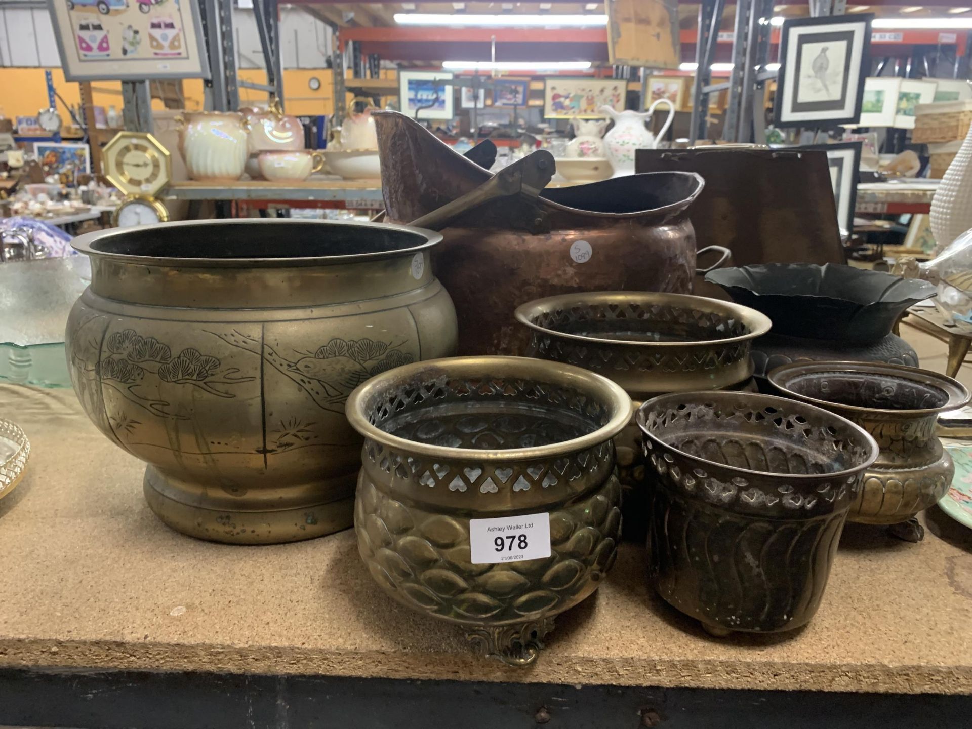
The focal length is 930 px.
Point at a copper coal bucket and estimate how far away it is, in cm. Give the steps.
Location: (537, 234)
Opposite edges: (386, 208), (721, 264)
Size in the image = √((721 − 386)² + (264 − 208)²) = 340 px
True size ≈ 26.0 cm
Depth = focal length × true size ÷ size in the image = 930 × 26.0 ÷ 340 = 71.1 cm
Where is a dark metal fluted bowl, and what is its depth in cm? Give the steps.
Location: (747, 504)
Opposite edges: (738, 629), (755, 394)
Size in the image = √((755 − 738)² + (629 − 394)²) = 236 px
True size ≈ 12.6 cm
Depth = focal length × true size ÷ size in the image = 930 × 12.6 ÷ 236 = 49.7 cm
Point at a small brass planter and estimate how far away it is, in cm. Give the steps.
Location: (481, 476)
Opposite edges: (473, 357), (510, 663)
Size in the image = √((510 − 473)² + (663 − 357)²) = 308 px
True size ≈ 15.9 cm
Depth = focal length × true size ÷ size in the image = 930 × 15.9 ÷ 308 = 48.0 cm
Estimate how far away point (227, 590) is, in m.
0.554
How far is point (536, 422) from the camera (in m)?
0.595
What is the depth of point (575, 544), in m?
0.475
